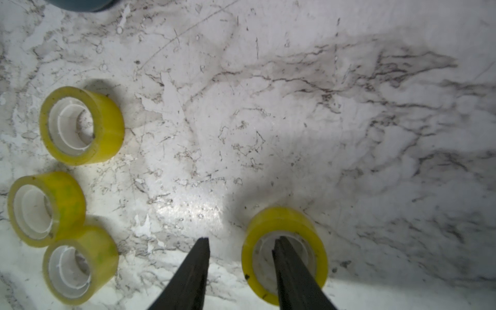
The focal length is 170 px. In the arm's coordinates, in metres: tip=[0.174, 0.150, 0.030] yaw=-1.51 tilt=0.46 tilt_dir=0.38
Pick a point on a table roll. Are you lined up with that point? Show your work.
Table roll: pixel (284, 217)
Going straight down, the gripper lands at: (243, 250)
Gap right in the picture ~ 0.022 m
Gap up in the picture ~ 0.018 m
Picture right, in the arm's axes = (cos(yaw), sin(yaw)) = (cos(-1.51), sin(-1.51)) = (0.061, -0.998)
Picture up, in the arm's axes = (-sin(yaw), cos(yaw)) = (0.998, 0.061)
Move = gap right * picture right + gap up * picture up = 0.022 * (0.061, -0.998) + 0.018 * (0.998, 0.061) = (0.019, -0.021) m
Target = tip + move = (0.174, 0.150) + (0.019, -0.021) = (0.193, 0.129) m
Length of the move = sqrt(0.019**2 + (-0.021)**2) = 0.028 m
Lined up (within 0.02 m)? 0.028 >= 0.02, so no
